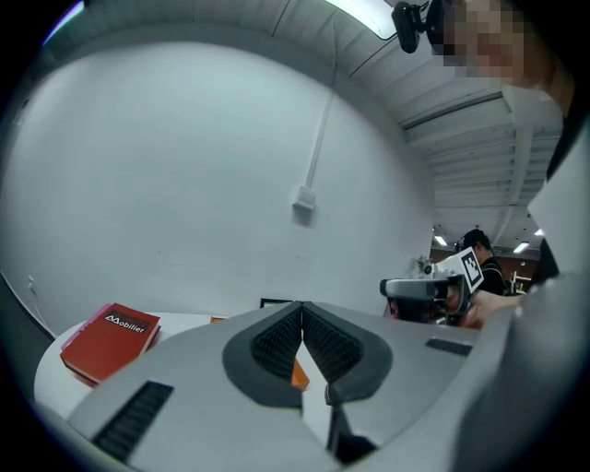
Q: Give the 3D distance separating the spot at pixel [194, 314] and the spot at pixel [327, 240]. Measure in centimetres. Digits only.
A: 69.4
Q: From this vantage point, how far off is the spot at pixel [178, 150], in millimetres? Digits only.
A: 402
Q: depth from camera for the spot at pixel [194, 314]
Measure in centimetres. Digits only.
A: 43.9
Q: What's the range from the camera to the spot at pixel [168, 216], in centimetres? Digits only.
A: 41.0
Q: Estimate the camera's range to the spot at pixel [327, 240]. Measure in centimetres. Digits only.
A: 70.3
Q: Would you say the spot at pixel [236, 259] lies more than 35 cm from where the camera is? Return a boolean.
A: true
